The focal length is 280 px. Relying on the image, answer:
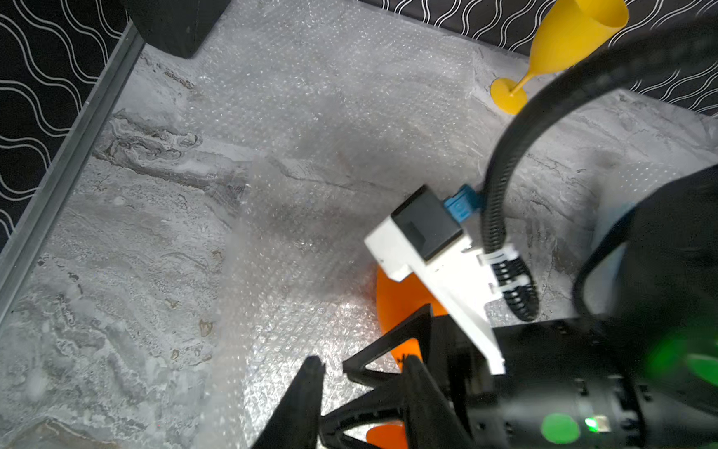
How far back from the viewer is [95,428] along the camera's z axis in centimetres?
26.7

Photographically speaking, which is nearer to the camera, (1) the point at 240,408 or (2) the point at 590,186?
(1) the point at 240,408

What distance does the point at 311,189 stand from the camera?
36.8 cm

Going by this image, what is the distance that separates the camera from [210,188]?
1.135 ft

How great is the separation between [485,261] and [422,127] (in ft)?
1.13

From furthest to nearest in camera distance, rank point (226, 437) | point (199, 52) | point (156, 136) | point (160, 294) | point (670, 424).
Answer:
1. point (199, 52)
2. point (156, 136)
3. point (160, 294)
4. point (226, 437)
5. point (670, 424)

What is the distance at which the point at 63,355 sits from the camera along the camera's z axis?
0.28 meters

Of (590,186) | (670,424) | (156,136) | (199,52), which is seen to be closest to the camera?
(670,424)

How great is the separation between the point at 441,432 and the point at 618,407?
117mm

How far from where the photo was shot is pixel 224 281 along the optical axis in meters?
0.32

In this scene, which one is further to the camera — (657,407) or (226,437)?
(226,437)

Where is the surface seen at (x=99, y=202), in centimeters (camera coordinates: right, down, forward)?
(-29.4, -2.4, 32.1)

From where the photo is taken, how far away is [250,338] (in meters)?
0.31

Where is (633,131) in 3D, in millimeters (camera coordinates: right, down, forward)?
(547, -173, 532)

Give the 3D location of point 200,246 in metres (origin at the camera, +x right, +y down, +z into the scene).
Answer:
(-0.183, 0.023, 0.326)

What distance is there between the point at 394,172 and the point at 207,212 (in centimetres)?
24.7

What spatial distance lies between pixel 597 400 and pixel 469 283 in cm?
7.4

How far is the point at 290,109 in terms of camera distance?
0.40 m

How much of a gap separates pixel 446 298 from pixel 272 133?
333 mm

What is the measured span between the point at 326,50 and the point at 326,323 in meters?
0.39

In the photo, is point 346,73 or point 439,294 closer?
point 439,294

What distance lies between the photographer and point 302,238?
1.141 ft

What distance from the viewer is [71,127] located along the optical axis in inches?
13.26
